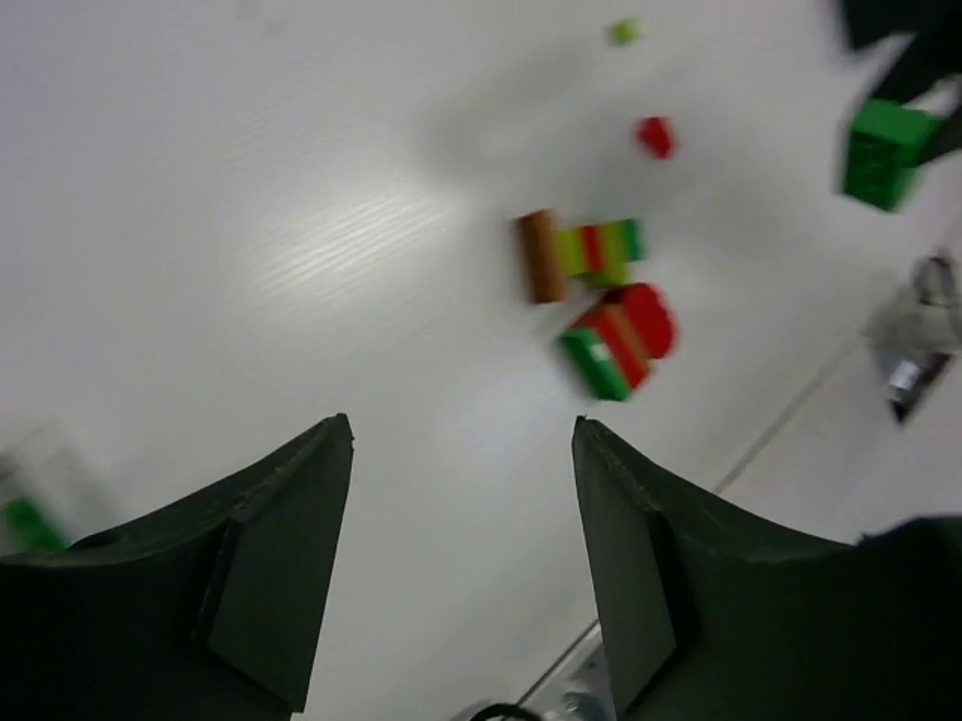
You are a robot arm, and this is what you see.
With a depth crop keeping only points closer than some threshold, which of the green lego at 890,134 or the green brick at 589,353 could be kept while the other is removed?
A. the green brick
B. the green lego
B.
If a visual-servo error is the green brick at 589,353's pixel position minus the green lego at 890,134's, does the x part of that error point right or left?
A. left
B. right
A.
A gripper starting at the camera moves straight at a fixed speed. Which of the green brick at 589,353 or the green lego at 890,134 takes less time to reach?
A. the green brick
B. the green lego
B.
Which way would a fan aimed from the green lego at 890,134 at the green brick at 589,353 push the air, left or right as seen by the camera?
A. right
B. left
B.
